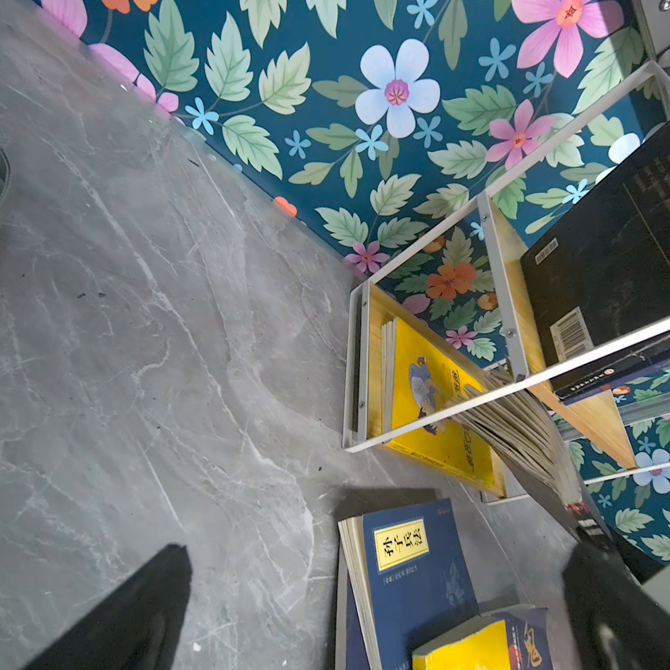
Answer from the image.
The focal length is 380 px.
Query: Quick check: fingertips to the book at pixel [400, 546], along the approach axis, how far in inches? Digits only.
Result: 7.4
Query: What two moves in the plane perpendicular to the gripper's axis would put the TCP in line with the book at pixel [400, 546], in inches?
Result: right 0.9 / down 9.4
